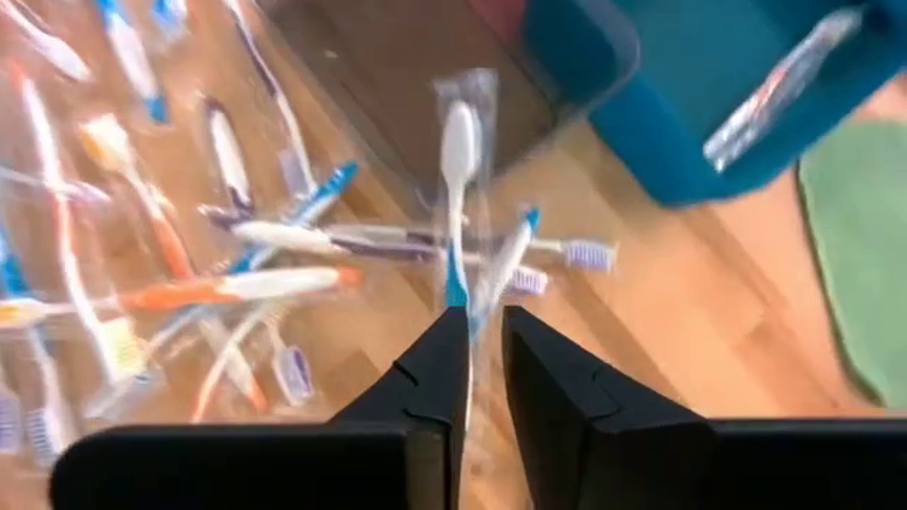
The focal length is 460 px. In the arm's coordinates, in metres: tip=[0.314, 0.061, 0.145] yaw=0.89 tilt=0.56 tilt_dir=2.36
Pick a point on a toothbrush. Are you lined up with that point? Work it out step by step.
Toothbrush: at (51, 47)
Going straight down, the gripper lands at: (451, 339)
Offset right in the image ≈ -0.227 m
Offset up in the image ≈ 0.157 m
Image right, in the arm's axes = (cos(yaw), sin(yaw)) = (cos(0.89), sin(0.89)) = (0.629, 0.777)
Image up, in the arm's axes = (-sin(yaw), cos(yaw)) = (-0.777, 0.629)
Move = offset right × image right + offset up × image up = -0.227 × (0.629, 0.777) + 0.157 × (-0.777, 0.629) = (-0.265, -0.078) m
Goal = tip + move = (0.314, 0.061) + (-0.265, -0.078) = (0.049, -0.017) m
Length of the move = √((-0.265)² + (-0.078)²) = 0.276 m
Lined up (within 0.02 m)? 0.276 ≥ 0.02, so no
